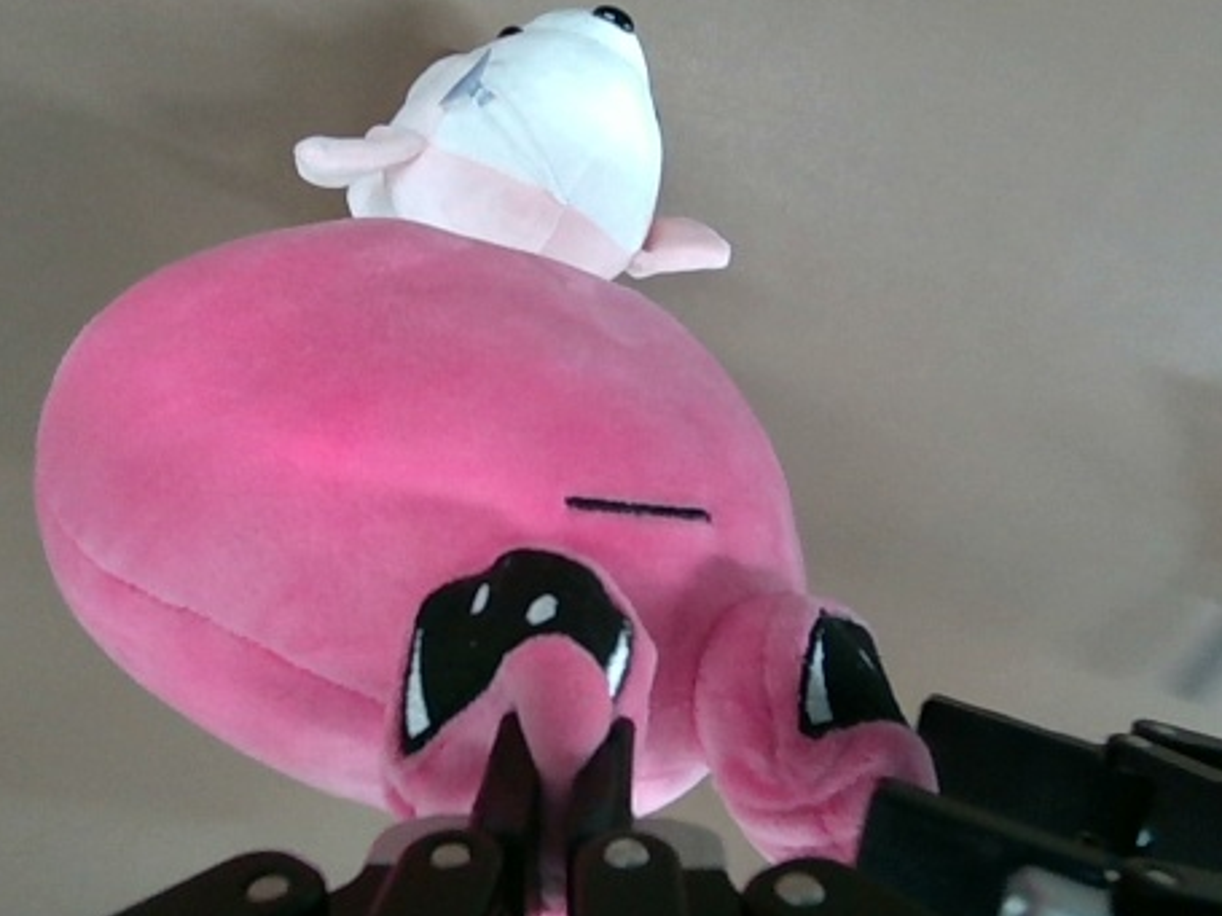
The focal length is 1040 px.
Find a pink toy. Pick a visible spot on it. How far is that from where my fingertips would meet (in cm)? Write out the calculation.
Where the fingertips would meet: pixel (563, 816), depth ≈ 16.4 cm
Pink toy: pixel (390, 484), depth ≈ 18.1 cm
Forward = object depth − fingertip depth = 18.1 − 16.4 = 1.7 cm
Right of the fingertips ≈ -3.1 cm
Down from the fingertips ≈ -5.1 cm
Straight-line distance = √(forward² + right² + down²) = √(1.7² + (-3.1)² + (-5.1)²) = 6.2 cm
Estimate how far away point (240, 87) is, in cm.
46.2
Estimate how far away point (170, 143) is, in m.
0.461
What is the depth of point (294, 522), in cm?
17.8
